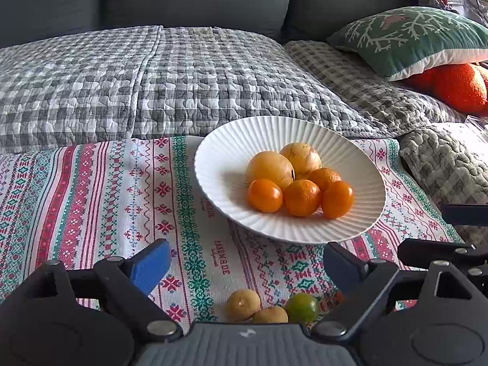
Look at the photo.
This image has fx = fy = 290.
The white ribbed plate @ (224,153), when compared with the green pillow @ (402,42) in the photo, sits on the left.
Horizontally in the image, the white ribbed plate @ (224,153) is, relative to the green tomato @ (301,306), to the left.
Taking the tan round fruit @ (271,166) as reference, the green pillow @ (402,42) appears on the right side in the photo.
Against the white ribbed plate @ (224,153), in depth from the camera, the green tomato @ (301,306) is closer.
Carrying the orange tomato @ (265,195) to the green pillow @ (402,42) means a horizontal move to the right in the frame.
